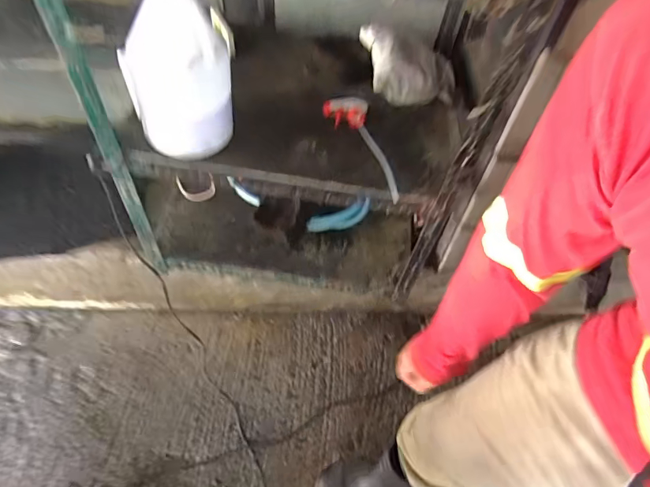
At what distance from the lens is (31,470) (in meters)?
1.132

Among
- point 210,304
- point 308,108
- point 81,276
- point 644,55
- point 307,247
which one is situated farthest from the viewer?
point 210,304

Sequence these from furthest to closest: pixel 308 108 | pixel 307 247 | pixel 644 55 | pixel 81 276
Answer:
pixel 81 276, pixel 307 247, pixel 308 108, pixel 644 55

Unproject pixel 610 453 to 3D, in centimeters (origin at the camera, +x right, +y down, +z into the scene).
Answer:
(32.9, 24.2, 48.8)

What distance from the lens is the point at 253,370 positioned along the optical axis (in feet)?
4.142

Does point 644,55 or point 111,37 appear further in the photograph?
point 111,37

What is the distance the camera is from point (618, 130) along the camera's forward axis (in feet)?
0.842

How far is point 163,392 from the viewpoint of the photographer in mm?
1237

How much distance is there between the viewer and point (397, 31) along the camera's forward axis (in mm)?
886

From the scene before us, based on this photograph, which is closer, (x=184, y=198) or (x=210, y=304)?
(x=184, y=198)

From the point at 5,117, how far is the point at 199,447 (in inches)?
41.15

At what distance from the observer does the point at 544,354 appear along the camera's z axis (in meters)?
0.552

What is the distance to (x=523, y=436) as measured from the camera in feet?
1.855

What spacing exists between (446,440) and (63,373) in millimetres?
1087

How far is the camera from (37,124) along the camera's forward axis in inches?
51.35

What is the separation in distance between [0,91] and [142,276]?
60.6cm

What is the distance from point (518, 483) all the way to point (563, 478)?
66 millimetres

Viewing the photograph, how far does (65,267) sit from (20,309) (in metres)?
0.346

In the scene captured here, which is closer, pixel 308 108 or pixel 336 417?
pixel 308 108

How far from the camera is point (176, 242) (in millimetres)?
1034

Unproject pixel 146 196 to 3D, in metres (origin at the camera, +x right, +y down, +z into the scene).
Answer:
(-0.414, -0.110, 1.055)

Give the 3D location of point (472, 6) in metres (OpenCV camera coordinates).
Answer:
(0.172, -0.276, 0.503)

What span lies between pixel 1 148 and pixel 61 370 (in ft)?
2.044
